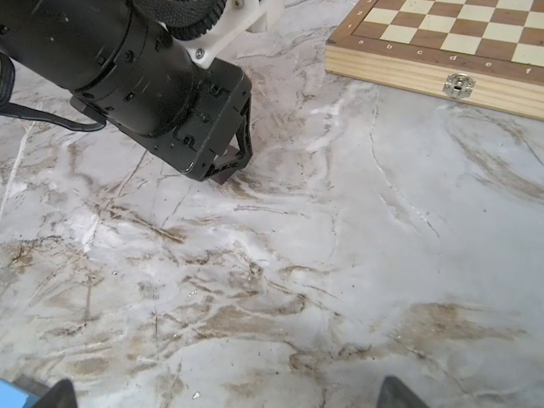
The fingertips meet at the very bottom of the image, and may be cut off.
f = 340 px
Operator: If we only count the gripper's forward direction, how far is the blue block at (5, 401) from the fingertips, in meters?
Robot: 0.07m
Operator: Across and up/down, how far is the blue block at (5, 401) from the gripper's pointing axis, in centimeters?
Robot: Left 13cm, then down 10cm
